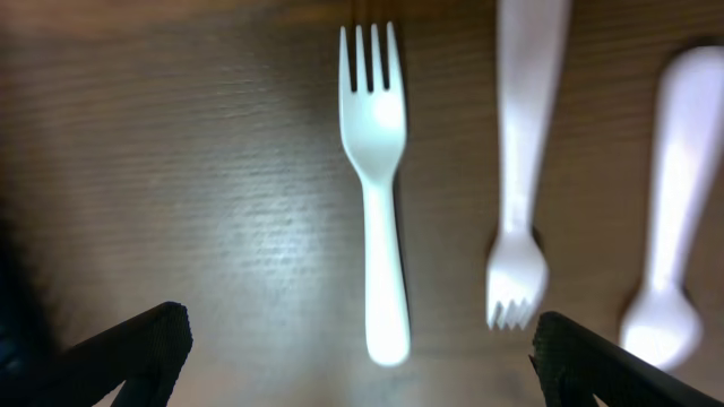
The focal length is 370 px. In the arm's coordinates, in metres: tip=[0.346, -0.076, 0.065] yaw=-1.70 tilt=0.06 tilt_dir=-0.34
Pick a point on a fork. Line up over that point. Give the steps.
Fork: at (373, 126)
Spot straight below the gripper: (357, 216)
Gap right in the picture ≈ 0.007 m
Gap up in the picture ≈ 0.041 m
Picture right, in the arm's axes = (cos(yaw), sin(yaw)) = (cos(-1.70), sin(-1.70)) = (-0.129, -0.992)
Picture up, in the arm's axes = (-sin(yaw), cos(yaw)) = (0.992, -0.129)
Move = gap right × picture right + gap up × picture up = 0.007 × (-0.129, -0.992) + 0.041 × (0.992, -0.129) = (0.040, -0.012) m
Target = tip + move = (0.346, -0.076) + (0.040, -0.012) = (0.386, -0.088) m
Length of the move = √(0.040² + (-0.012)²) = 0.042 m
Lined up to begin with (within 0.02 m)? 0.042 ≥ 0.02, so no
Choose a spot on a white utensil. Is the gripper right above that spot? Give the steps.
White utensil: at (662, 323)
Spot straight below the gripper: (357, 216)
Gap right in the picture ≈ 0.150 m
Gap up in the picture ≈ -0.053 m
Picture right, in the arm's axes = (cos(yaw), sin(yaw)) = (cos(-1.70), sin(-1.70)) = (-0.129, -0.992)
Picture up, in the arm's axes = (-sin(yaw), cos(yaw)) = (0.992, -0.129)
Move = gap right × picture right + gap up × picture up = 0.150 × (-0.129, -0.992) + (-0.053) × (0.992, -0.129) = (-0.072, -0.142) m
Target = tip + move = (0.346, -0.076) + (-0.072, -0.142) = (0.274, -0.218) m
Length of the move = √((-0.072)² + (-0.142)²) = 0.159 m
Lined up (within 0.02 m)? 0.159 ≥ 0.02, so no
